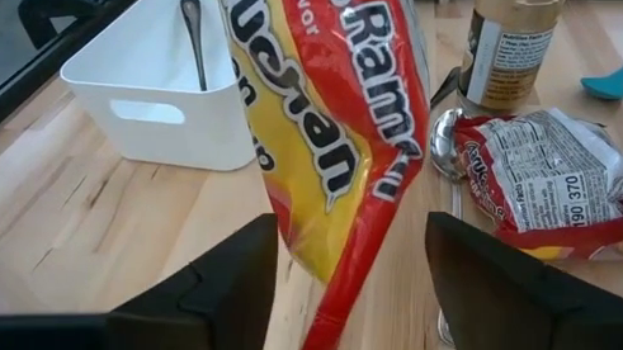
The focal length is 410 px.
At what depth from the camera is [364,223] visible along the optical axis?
8.5cm

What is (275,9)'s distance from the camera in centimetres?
8.8

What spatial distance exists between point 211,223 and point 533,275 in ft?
0.815

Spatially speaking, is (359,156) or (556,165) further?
(556,165)

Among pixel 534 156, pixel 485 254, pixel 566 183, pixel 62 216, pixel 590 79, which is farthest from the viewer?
pixel 590 79

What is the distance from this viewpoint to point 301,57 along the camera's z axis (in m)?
0.088

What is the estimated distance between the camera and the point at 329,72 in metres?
0.086

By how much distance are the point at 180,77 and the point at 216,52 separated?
48mm

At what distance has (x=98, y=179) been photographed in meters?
0.332

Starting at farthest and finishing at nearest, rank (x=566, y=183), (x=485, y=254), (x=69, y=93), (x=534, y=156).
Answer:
1. (x=69, y=93)
2. (x=534, y=156)
3. (x=566, y=183)
4. (x=485, y=254)

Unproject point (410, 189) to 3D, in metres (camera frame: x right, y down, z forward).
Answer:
(0.072, 0.011, 0.300)

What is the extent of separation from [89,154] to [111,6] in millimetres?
268

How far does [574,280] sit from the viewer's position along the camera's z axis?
68 millimetres

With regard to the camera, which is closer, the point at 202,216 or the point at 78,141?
the point at 202,216

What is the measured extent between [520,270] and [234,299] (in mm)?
50

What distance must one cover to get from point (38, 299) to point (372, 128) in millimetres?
270

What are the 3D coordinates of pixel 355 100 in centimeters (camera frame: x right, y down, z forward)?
(0.9, -1.6, 8.5)

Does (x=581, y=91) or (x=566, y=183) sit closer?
(x=566, y=183)

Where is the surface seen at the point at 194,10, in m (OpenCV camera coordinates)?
(-0.118, -0.166, 0.411)

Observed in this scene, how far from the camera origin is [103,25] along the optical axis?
51.3cm

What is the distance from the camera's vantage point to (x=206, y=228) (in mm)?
290

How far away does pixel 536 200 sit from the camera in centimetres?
21.8

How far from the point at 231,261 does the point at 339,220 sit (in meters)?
0.026
